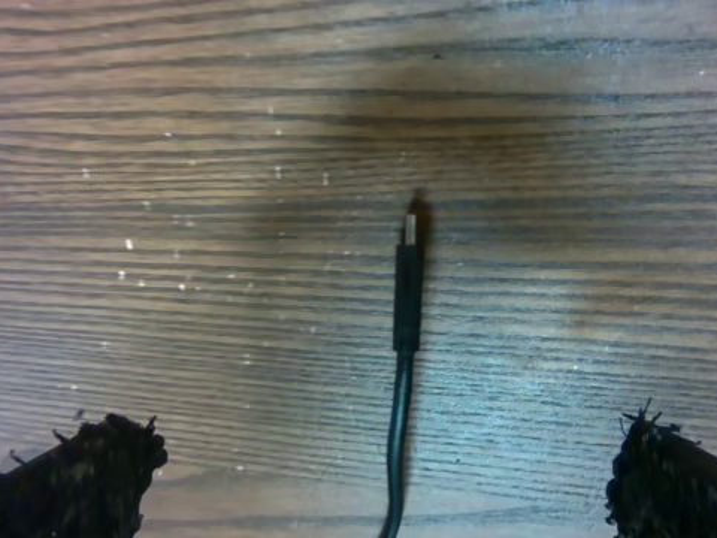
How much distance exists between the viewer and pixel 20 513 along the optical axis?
0.213 ft

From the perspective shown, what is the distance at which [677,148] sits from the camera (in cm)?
10.1

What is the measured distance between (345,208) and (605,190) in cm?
6.2

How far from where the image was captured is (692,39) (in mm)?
94

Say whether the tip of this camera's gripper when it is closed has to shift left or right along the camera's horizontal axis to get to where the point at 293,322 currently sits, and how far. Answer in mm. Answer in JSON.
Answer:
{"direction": "left", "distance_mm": 24}

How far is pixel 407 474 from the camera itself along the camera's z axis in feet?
0.484

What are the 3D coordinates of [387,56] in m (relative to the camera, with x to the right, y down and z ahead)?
(0.007, -0.049, 0.111)

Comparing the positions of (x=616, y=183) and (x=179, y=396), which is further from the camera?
(x=179, y=396)

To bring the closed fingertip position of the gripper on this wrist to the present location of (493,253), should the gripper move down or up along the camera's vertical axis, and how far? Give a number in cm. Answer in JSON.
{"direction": "up", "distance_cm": 3.8}

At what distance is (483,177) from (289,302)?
6.3cm

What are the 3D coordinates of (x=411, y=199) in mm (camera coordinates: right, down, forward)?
(13, -17, 120)

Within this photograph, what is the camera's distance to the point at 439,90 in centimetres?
11.0

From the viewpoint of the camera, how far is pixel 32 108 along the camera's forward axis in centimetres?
14.0

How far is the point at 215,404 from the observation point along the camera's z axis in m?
0.158

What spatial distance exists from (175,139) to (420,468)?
117 millimetres

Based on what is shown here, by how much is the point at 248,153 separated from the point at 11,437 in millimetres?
151

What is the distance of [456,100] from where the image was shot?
0.110 metres

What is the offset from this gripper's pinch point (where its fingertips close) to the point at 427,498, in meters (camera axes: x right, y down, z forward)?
(0.016, 0.036, 0.054)

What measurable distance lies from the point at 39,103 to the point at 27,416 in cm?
11.3

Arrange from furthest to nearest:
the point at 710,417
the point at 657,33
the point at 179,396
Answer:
the point at 179,396, the point at 710,417, the point at 657,33

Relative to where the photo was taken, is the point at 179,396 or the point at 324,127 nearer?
the point at 324,127

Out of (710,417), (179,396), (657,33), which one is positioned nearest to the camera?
(657,33)

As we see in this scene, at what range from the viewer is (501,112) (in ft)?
0.355

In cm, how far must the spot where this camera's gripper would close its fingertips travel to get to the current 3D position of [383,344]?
4.2

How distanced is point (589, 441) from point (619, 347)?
30 mm

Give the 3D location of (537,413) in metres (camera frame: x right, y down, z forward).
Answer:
(0.049, 0.039, 0.130)
